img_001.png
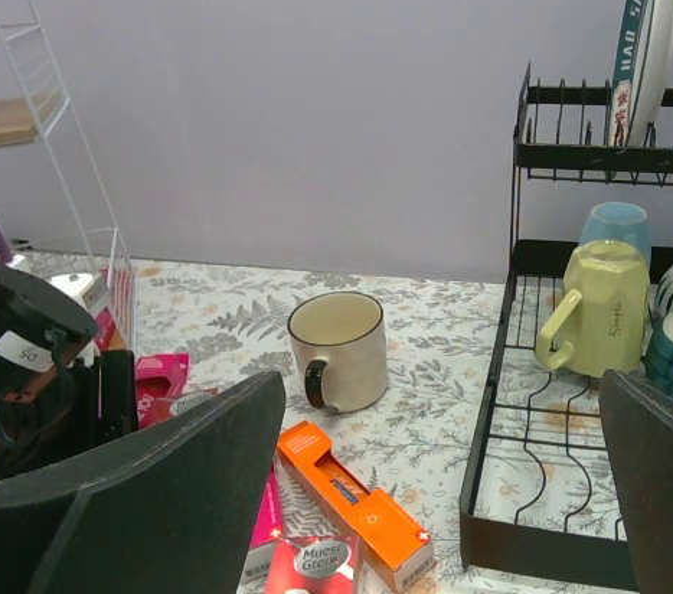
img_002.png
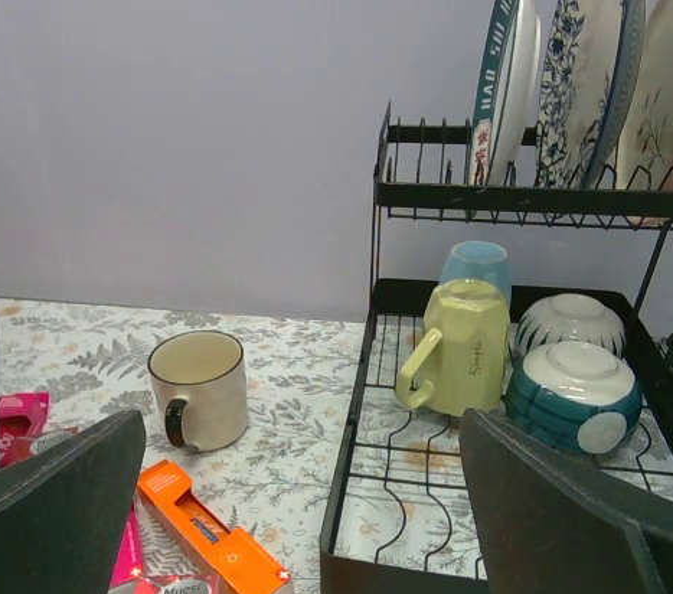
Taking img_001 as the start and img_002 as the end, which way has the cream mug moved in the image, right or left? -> left
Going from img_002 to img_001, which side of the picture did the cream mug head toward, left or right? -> right
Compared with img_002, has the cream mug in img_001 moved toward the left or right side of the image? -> right
